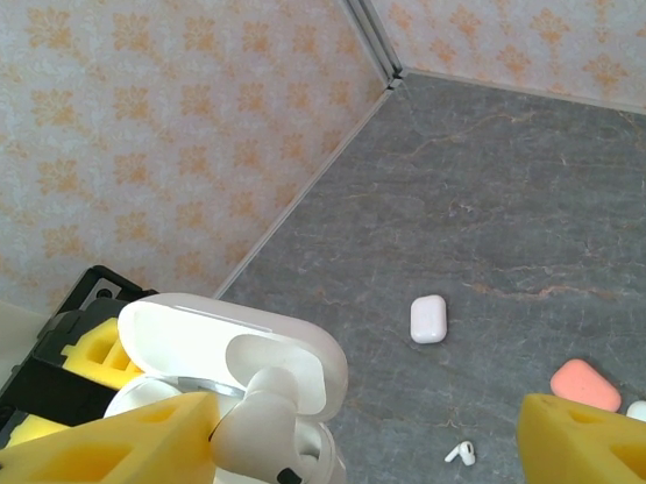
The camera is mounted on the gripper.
> Toward the earbud @ x=463, y=449: does the white charging case @ x=174, y=334 go closer to the camera or farther from the camera?
(A) closer (B) farther
(B)
> Select up or down. In the frame, which way is the earbud @ x=463, y=449 from the white charging case @ x=174, y=334?
(A) up (B) down
(B)
> left or right: which way does the earbud @ x=463, y=449 go to reach the white charging case @ x=174, y=334?
(A) right (B) left
(B)
